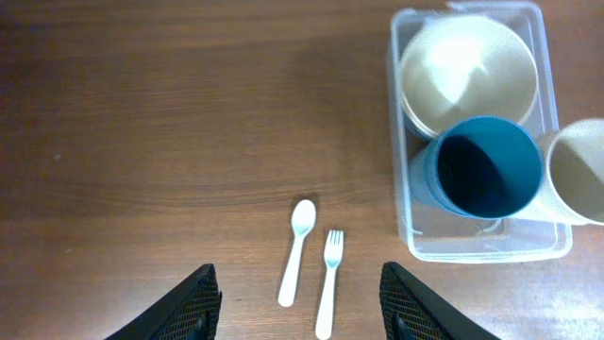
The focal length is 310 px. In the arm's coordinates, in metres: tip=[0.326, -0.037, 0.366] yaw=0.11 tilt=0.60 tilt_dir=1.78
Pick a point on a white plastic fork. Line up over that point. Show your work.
White plastic fork: at (334, 245)
Spot straight below the gripper: (317, 226)
Offset right in the image ~ 0.025 m
Offset up in the image ~ -0.027 m
Image right, in the arm's axes = (cos(yaw), sin(yaw)) = (cos(0.11), sin(0.11)) = (0.994, 0.110)
Image up, in the arm's axes = (-sin(yaw), cos(yaw)) = (-0.110, 0.994)
Move = offset right * image right + offset up * image up = 0.025 * (0.994, 0.110) + (-0.027) * (-0.110, 0.994) = (0.028, -0.024) m
Goal = tip + move = (0.326, -0.037) + (0.028, -0.024) = (0.354, -0.061) m
Distance to move = sqrt(0.028**2 + (-0.024)**2) = 0.037 m
Already lined up (within 0.02 m)? 0.037 >= 0.02, so no
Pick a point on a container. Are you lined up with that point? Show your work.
Container: at (447, 237)
Spot straight below the gripper: (317, 226)
Offset right in the image ~ 0.193 m
Offset up in the image ~ -0.014 m
Image right, in the arm's axes = (cos(yaw), sin(yaw)) = (cos(0.11), sin(0.11)) = (0.994, 0.110)
Image up, in the arm's axes = (-sin(yaw), cos(yaw)) = (-0.110, 0.994)
Move = offset right * image right + offset up * image up = 0.193 * (0.994, 0.110) + (-0.014) * (-0.110, 0.994) = (0.193, 0.007) m
Goal = tip + move = (0.326, -0.037) + (0.193, 0.007) = (0.519, -0.030) m
Distance to move = sqrt(0.193**2 + 0.007**2) = 0.193 m
Lined up (within 0.02 m)? 0.193 >= 0.02, so no
